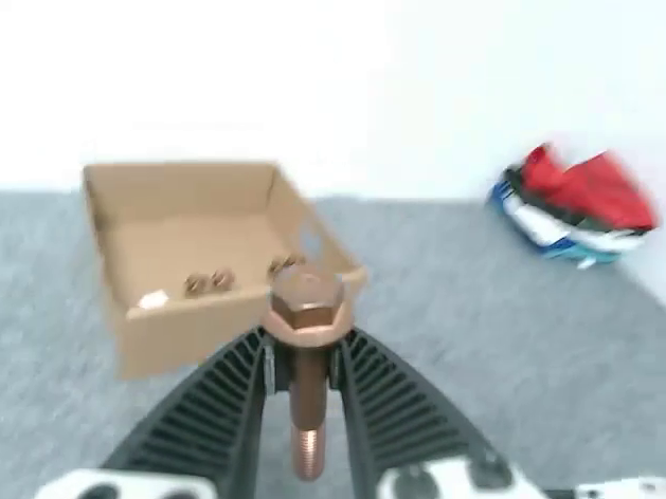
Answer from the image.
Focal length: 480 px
(1) Does pixel (109, 33) sit beyond the 20 centimetres mark from the camera?
Solution: Yes
(2) Say whether pixel (379, 140) sits closer to the lens than the copper bolt at (307, 307) does.
Solution: No
(3) What is the true 3D distance from pixel (70, 431) to the copper bolt at (307, 307)? (in cm) Round it. Leave out the unit.
Solution: 27
(4) Report the depth difference of pixel (569, 396) with respect to pixel (55, 473). (in cm) Round it. Leave out the unit.
Solution: 18
(5) Distance from camera: which is greater, pixel (70, 431) or pixel (243, 329)?
Solution: pixel (243, 329)
(6) Length of the straight line joining pixel (569, 396) and pixel (243, 329)? (in cm) Round it. Leave out the unit.
Solution: 32
(7) Estimate the true distance between pixel (55, 473) and pixel (379, 140). (in cm) Round it. Leave out the unit.
Solution: 48
(8) what is distance of pixel (354, 240) to the camera
(in cm) Round it. Leave out the unit.
Solution: 56
